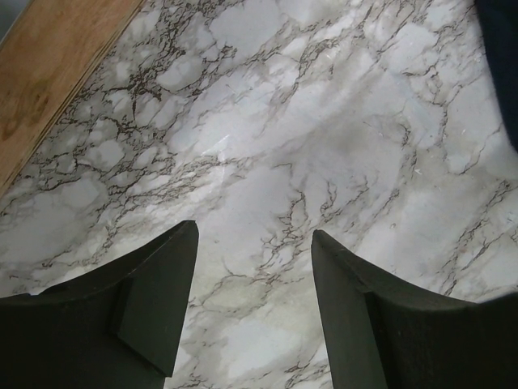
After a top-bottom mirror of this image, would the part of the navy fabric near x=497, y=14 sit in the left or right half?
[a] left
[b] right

[b]

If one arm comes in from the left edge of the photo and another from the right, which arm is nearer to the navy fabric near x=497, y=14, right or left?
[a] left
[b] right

[b]

